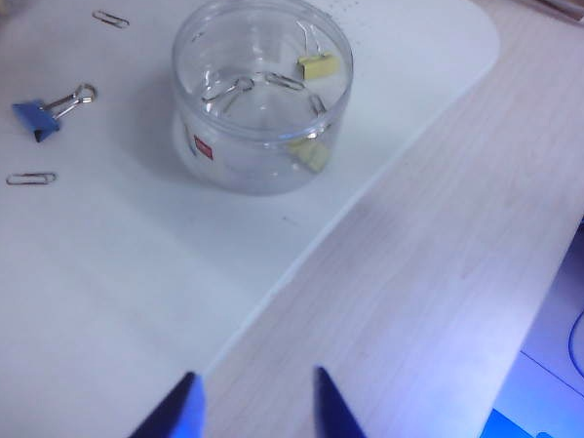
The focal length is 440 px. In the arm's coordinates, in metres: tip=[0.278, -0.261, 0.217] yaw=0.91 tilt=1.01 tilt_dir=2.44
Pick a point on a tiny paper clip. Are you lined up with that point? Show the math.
Tiny paper clip: at (101, 16)
Spot straight below the gripper: (263, 427)
Gap right in the picture ≈ -0.133 m
Gap up in the picture ≈ 0.262 m
Picture right, in the arm's axes = (cos(yaw), sin(yaw)) = (cos(0.91), sin(0.91)) = (0.614, 0.790)
Picture up, in the arm's axes = (-sin(yaw), cos(yaw)) = (-0.790, 0.614)
Move = gap right × picture right + gap up × picture up = -0.133 × (0.614, 0.790) + 0.262 × (-0.790, 0.614) = (-0.289, 0.056) m
Target = tip + move = (0.278, -0.261) + (-0.289, 0.056) = (-0.011, -0.205) m
Distance to move = √((-0.289)² + 0.056²) = 0.294 m
Lined up (within 0.02 m)? 0.294 ≥ 0.02, so no
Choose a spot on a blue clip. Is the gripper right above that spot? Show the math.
Blue clip: at (36, 115)
Spot straight below the gripper: (263, 427)
Gap right in the picture ≈ -0.149 m
Gap up in the picture ≈ 0.166 m
Picture right, in the arm's axes = (cos(yaw), sin(yaw)) = (cos(0.91), sin(0.91)) = (0.614, 0.790)
Picture up, in the arm's axes = (-sin(yaw), cos(yaw)) = (-0.790, 0.614)
Move = gap right × picture right + gap up × picture up = -0.149 × (0.614, 0.790) + 0.166 × (-0.790, 0.614) = (-0.223, -0.016) m
Target = tip + move = (0.278, -0.261) + (-0.223, -0.016) = (0.055, -0.277) m
Distance to move = √((-0.223)² + (-0.016)²) = 0.224 m
Lined up (within 0.02 m)? 0.224 ≥ 0.02, so no
